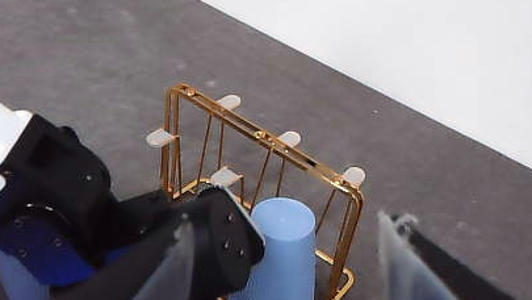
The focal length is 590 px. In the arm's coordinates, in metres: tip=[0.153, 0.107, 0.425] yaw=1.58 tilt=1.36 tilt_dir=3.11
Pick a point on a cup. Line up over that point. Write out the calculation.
Cup: at (279, 270)
Where the gripper would land: below the image
Offset right in the image: about 0.045 m
Offset up in the image: about 0.251 m
Image right, in the arm's axes = (cos(yaw), sin(yaw)) = (cos(1.58), sin(1.58)) = (-0.009, 1.000)
Image up, in the arm's axes = (-sin(yaw), cos(yaw)) = (-1.000, -0.009)
Move = offset right * image right + offset up * image up = 0.045 * (-0.009, 1.000) + 0.251 * (-1.000, -0.009) = (-0.251, 0.043) m
New position = tip + move = (0.153, 0.107) + (-0.251, 0.043) = (-0.098, 0.150) m
Length of the move = sqrt((-0.251)^2 + 0.043^2) = 0.255 m
Lined up to begin with (within 0.02 m)? 0.255 >= 0.02, so no
